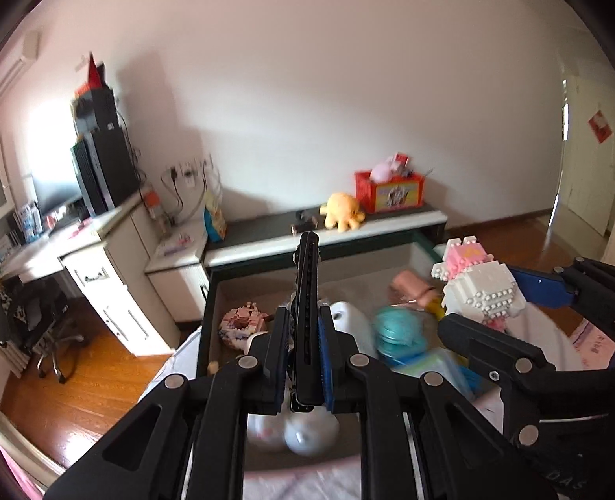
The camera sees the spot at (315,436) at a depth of 5in.
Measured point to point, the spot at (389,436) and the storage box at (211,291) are 10in apart.
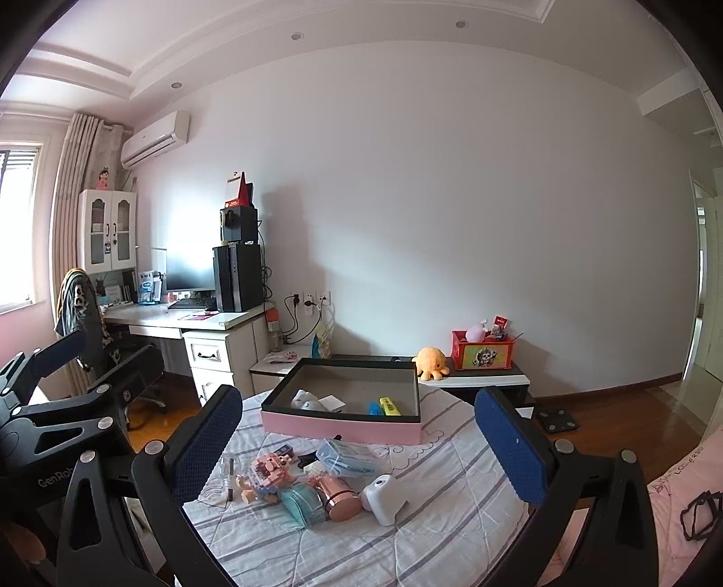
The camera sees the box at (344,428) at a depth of 17in.
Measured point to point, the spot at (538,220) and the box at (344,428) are 65in apart.
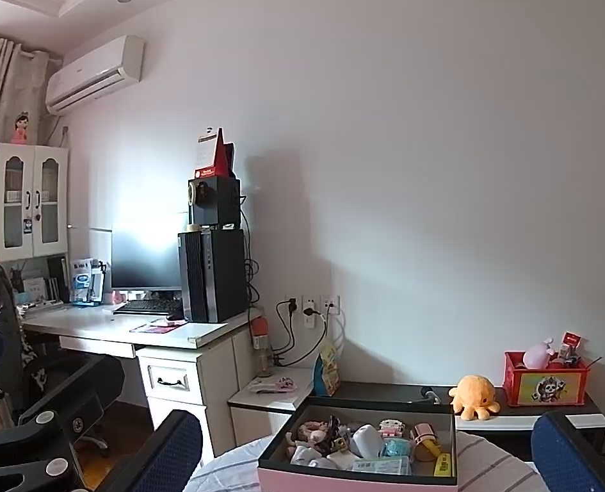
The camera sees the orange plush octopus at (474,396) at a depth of 49in.
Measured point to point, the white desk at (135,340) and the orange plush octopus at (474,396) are 51in apart.
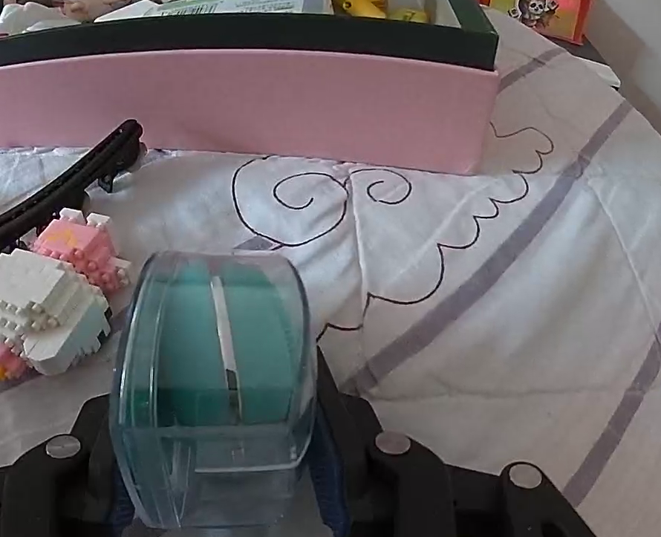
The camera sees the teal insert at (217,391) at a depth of 3in.
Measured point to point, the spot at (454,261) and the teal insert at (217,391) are 4in apart.
